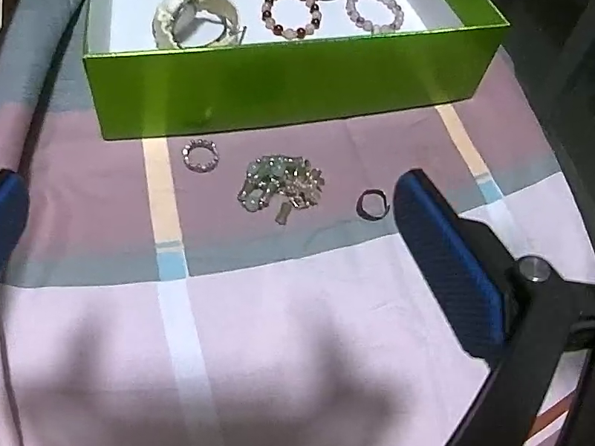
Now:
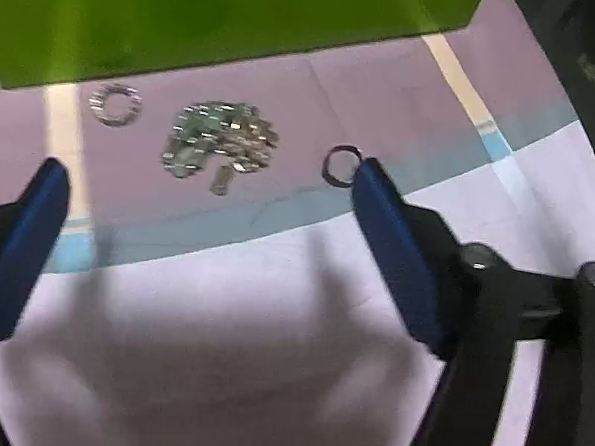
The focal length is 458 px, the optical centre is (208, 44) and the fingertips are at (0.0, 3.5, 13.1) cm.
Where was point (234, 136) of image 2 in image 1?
[293, 181]
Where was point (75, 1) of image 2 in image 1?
[168, 77]
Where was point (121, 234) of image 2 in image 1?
[207, 252]
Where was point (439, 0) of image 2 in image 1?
[449, 78]
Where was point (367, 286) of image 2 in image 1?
[388, 292]
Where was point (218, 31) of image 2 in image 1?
[277, 102]
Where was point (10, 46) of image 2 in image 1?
[115, 108]
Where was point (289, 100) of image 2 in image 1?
[331, 155]
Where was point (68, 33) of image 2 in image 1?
[161, 100]
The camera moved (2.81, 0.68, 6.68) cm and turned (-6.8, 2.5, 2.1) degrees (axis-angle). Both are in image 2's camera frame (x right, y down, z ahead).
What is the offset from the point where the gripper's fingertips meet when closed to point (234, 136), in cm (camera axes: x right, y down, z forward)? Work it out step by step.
Match in image 1: (293, 181)
Lens distortion: too large to triangulate
Estimated depth ≈ 20.3 cm
Right of the camera = (x - centre x) × depth / focal length = (234 - 208) × 20.3 / 458 = 1.2 cm
Down from the camera = (y - centre y) × depth / focal length = (136 - 44) × 20.3 / 458 = 4.1 cm
Offset = (right, down, depth) - fingertips = (1.2, 4.1, 20.3) - (0.0, 3.5, 13.1) = (1.2, 0.6, 7.2) cm
Between the fingers? no
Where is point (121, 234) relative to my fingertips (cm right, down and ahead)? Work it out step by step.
Match in image 1: (207, 252)
Lens distortion: too large to triangulate
Estimated depth ≈ 17.1 cm
Right of the camera ≈ -3.5 cm
Down from the camera ≈ 7.7 cm
Offset = (right, down, depth) - fingertips = (-3.5, 7.7, 17.1) - (0.0, 3.5, 13.1) = (-3.5, 4.2, 4.0) cm
Between the fingers? no
